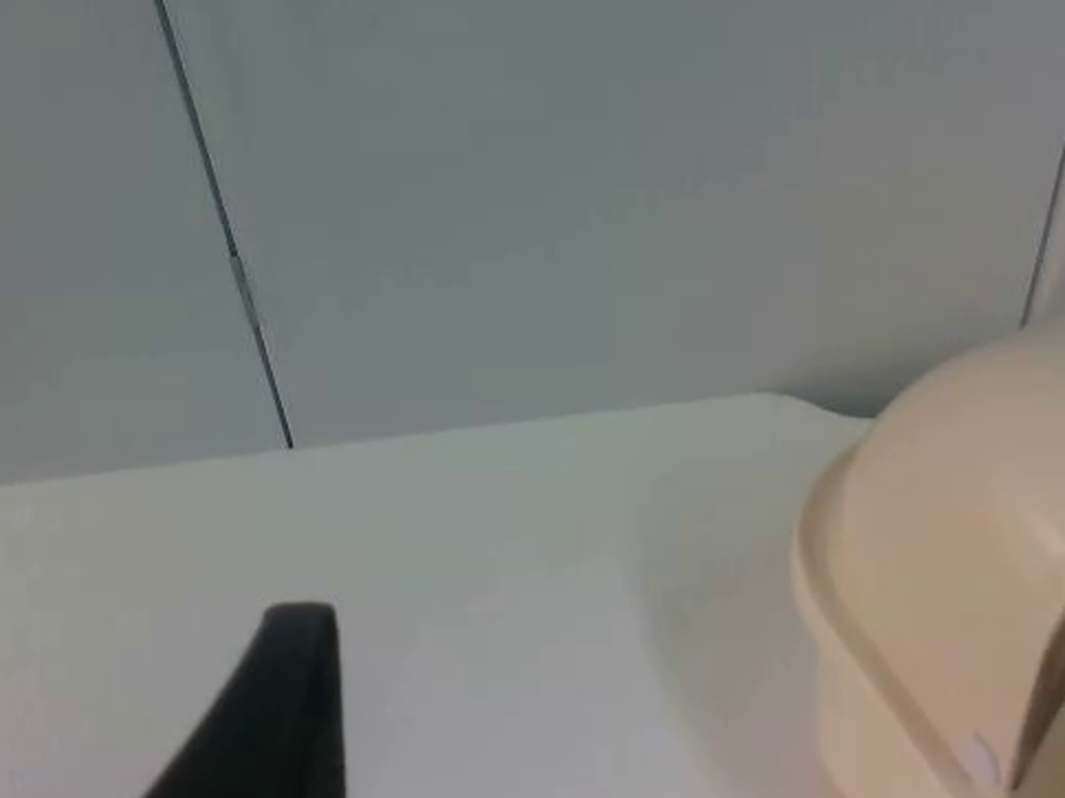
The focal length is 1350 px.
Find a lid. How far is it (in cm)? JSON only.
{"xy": [947, 530], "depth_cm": 43.3}
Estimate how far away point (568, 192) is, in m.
0.634
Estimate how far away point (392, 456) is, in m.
0.749
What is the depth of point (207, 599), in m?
0.692
